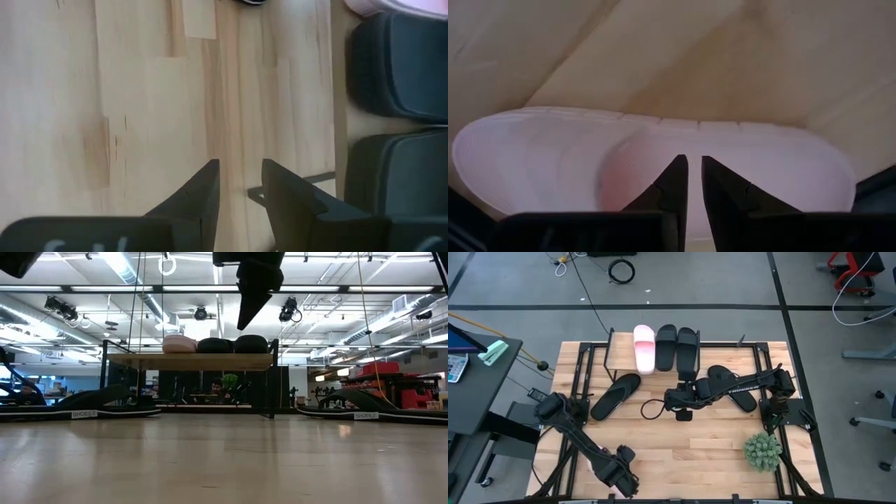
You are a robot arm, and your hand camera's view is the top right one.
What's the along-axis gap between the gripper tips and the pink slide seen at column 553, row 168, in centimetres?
4.8cm
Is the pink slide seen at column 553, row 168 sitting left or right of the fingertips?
left
